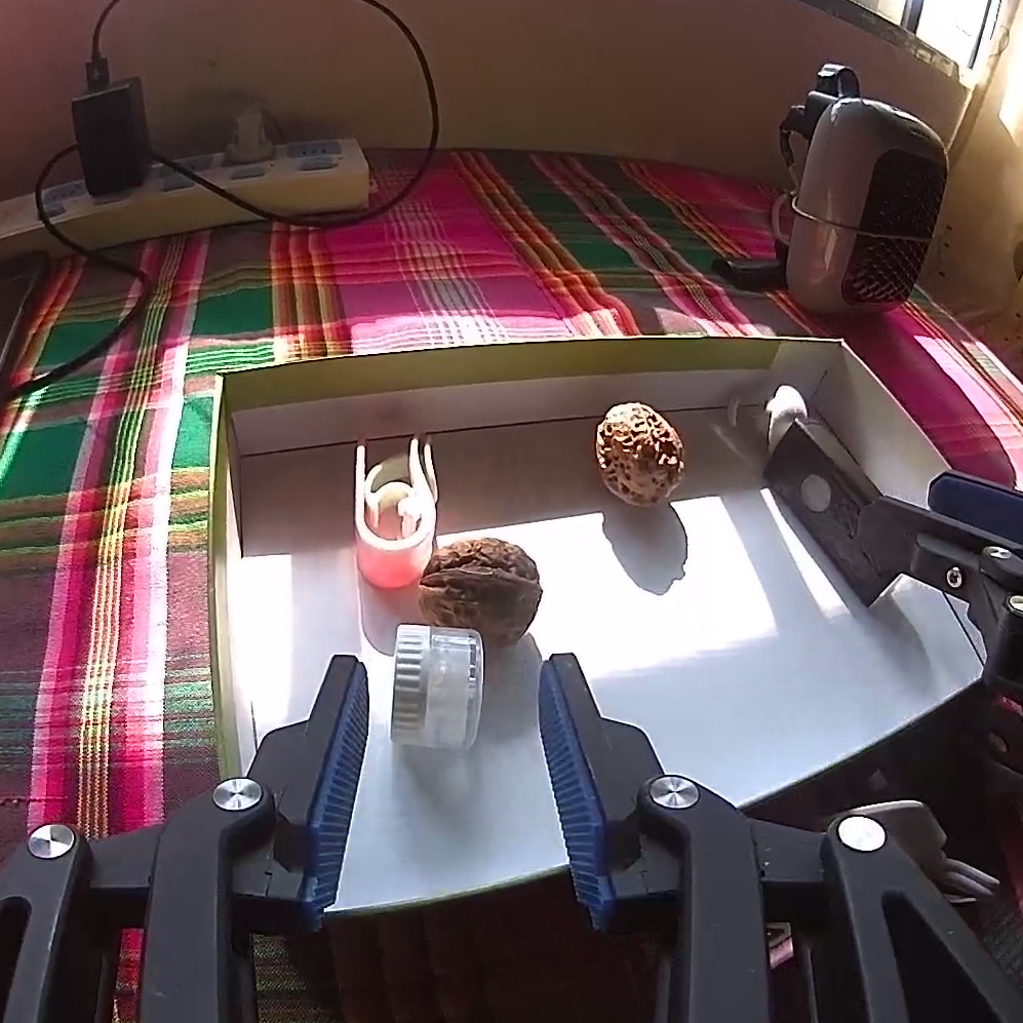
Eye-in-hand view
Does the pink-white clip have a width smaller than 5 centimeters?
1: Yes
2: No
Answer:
1
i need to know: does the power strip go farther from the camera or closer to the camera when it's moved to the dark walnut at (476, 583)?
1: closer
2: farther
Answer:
1
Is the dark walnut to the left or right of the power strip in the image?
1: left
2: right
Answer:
2
